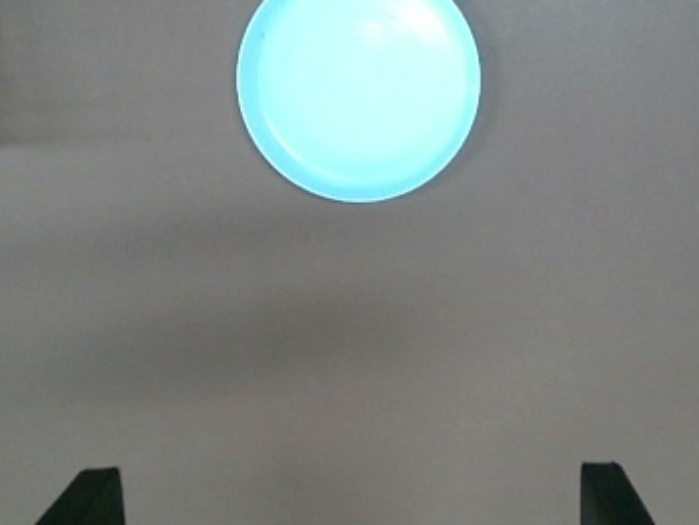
### Depth to the spot at pixel (443,469), please.
A. 1.23 meters
B. 0.66 meters
B. 0.66 meters

### Next, the distance between the spot at pixel (443,469) and the spot at pixel (187,323).
A. 0.25 meters
B. 0.12 meters
A. 0.25 meters

### How far off is the spot at pixel (535,151) from whoever took this picture?
A. 0.99 meters
B. 0.59 meters
B. 0.59 meters

### Depth estimate for the spot at pixel (559,25), please.
A. 1.17 meters
B. 4.92 meters
C. 2.40 meters
D. 0.57 meters
D. 0.57 meters

